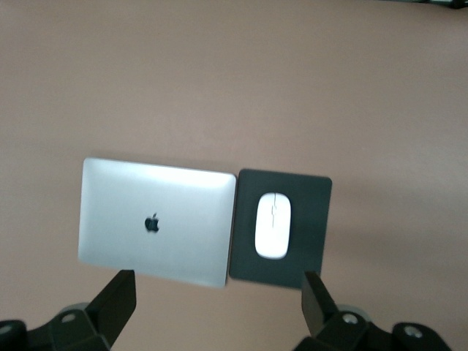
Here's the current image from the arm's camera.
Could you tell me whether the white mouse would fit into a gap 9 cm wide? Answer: yes
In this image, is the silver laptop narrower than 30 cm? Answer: yes
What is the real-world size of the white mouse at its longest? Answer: About 11.7 cm, I think.
